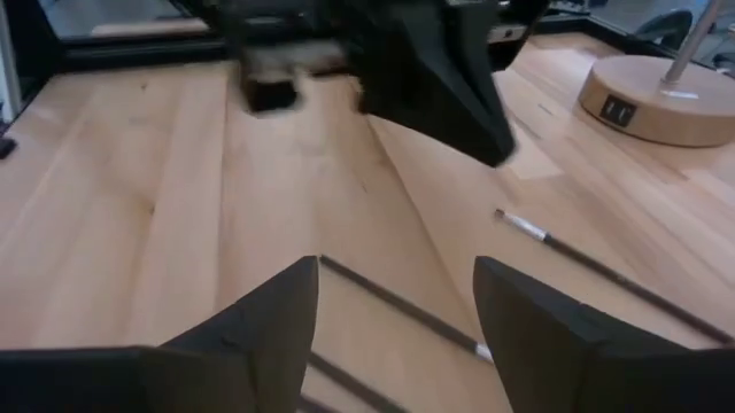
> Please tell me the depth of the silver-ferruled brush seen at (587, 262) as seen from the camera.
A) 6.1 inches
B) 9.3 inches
B) 9.3 inches
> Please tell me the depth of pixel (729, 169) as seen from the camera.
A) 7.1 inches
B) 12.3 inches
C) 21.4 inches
B) 12.3 inches
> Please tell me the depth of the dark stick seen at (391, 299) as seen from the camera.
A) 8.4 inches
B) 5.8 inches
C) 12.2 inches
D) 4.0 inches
A) 8.4 inches
